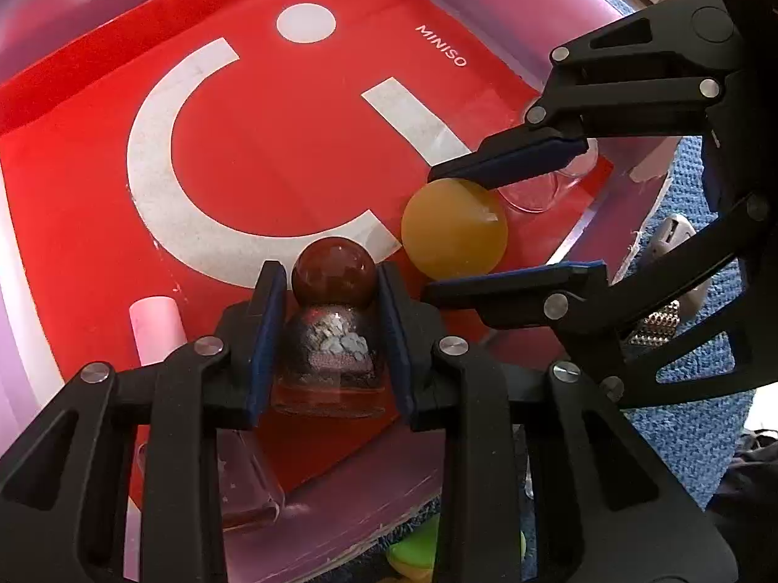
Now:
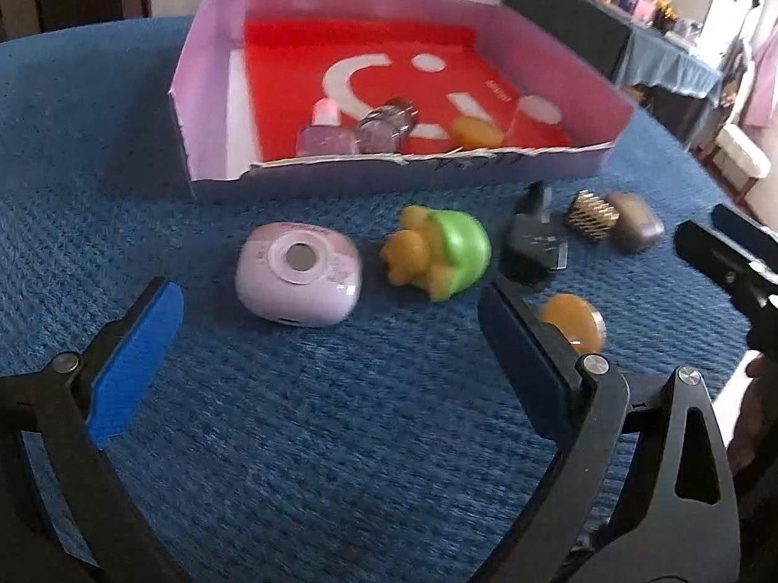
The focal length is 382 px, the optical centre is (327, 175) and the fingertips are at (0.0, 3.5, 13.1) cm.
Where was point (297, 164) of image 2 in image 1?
out of view
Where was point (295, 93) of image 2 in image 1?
[90, 229]
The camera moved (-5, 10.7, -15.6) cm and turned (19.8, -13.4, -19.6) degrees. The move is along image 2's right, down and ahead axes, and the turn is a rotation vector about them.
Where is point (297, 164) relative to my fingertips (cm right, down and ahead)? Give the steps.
Same point in image 1: out of view, so can't triangulate
Depth by eye ≈ 17.0 cm
Right of the camera = (x - centre x) * depth / focal length = (297 - 327) * 17.0 / 382 = -1.3 cm
Down from the camera = (y - centre y) * depth / focal length = (164 - 175) * 17.0 / 382 = -0.5 cm
From the fingertips = (right, down, depth) - fingertips = (-1.3, -0.5, 17.0) - (0.0, 3.5, 13.1) = (-1.3, -4.0, 3.9) cm
If I closed now, would that point be between the fingertips? no
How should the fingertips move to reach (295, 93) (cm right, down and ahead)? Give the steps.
Same point in image 1: (90, 229)
Lens distortion: large, but it mostly cancels out here
Without the rotation = (90, 229) rotated by (-19.8, 13.4, 19.6) degrees = (161, 290)
Disparity in y = 290 - 93 = 197 px
Pixels from centre = 290 - 175 = 115 px
Depth = (focal length * move down - pixels from centre * move ahead) / disparity = (382 * 10.7 - 115 * (-15.6)) / 197 = (4087.4 - (-1794)) / 197 = 5881.4 / 197 = 29.9 cm
Right of the camera = (x - centre x) * depth / focal length = (295 - 327) * 29.9 / 382 = -2.5 cm
Down from the camera = (y - centre y) * depth / focal length = (93 - 175) * 29.9 / 382 = -6.4 cm
From the fingertips = (right, down, depth) - fingertips = (-2.5, -6.4, 29.9) - (0.0, 3.5, 13.1) = (-2.5, -9.9, 16.8) cm
If I closed now, would that point be between the fingertips? no
